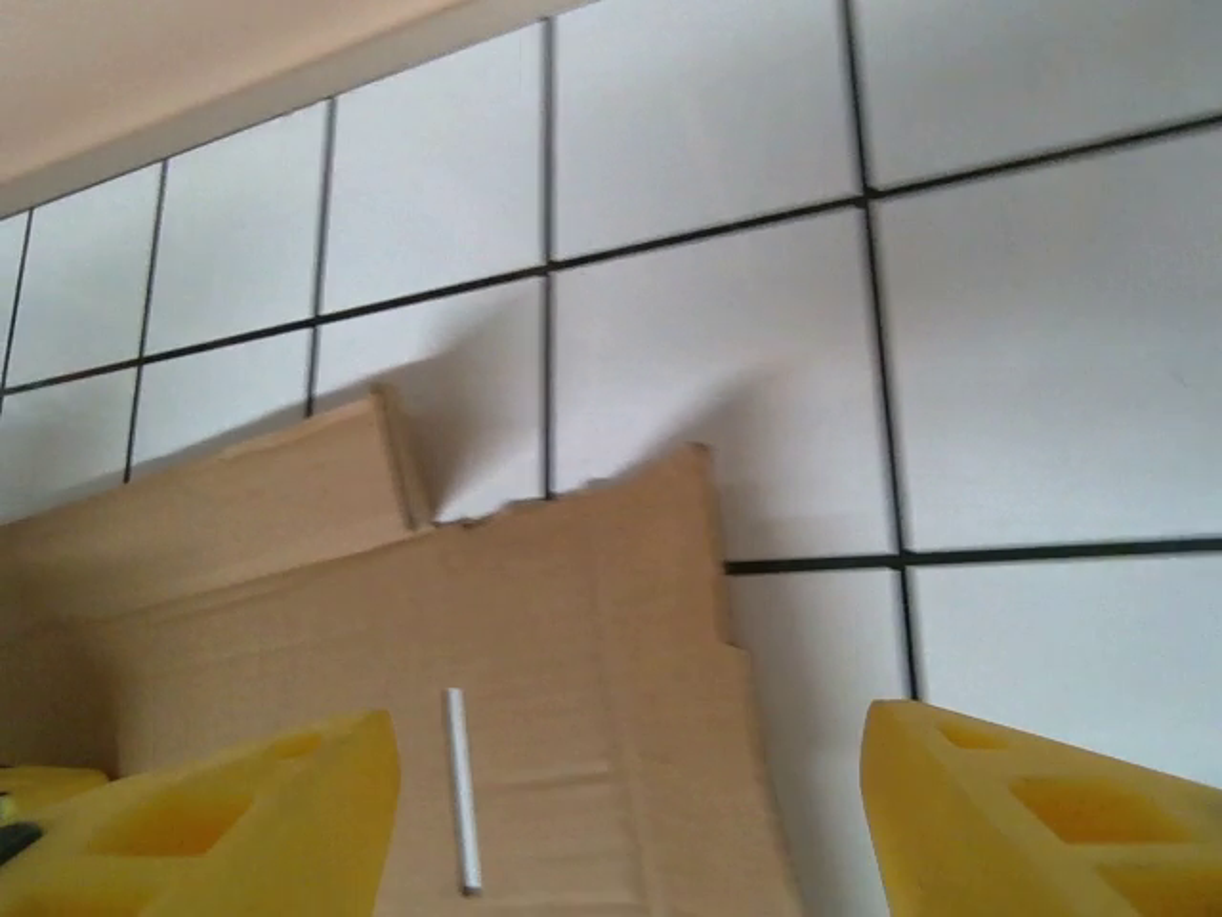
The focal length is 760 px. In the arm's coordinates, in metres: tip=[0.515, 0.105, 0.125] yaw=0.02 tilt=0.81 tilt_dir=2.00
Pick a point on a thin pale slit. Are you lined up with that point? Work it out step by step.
Thin pale slit: pixel (459, 788)
Where the gripper would land if lowered vertically: (795, 705)
Error right in the image ~ -0.101 m
Error up in the image ~ -0.024 m
Image right, in the arm's axes = (cos(yaw), sin(yaw)) = (cos(0.02), sin(0.02)) = (1.000, 0.020)
Image up, in the arm's axes = (-sin(yaw), cos(yaw)) = (-0.020, 1.000)
Move = error right * image right + error up * image up = -0.101 * (1.000, 0.020) + (-0.024) * (-0.020, 1.000) = (-0.101, -0.026) m
New position = tip + move = (0.515, 0.105) + (-0.101, -0.026) = (0.414, 0.079) m
Length of the move = sqrt((-0.101)**2 + (-0.026)**2) = 0.104 m
Lined up (within 0.02 m)? 0.104 >= 0.02, so no
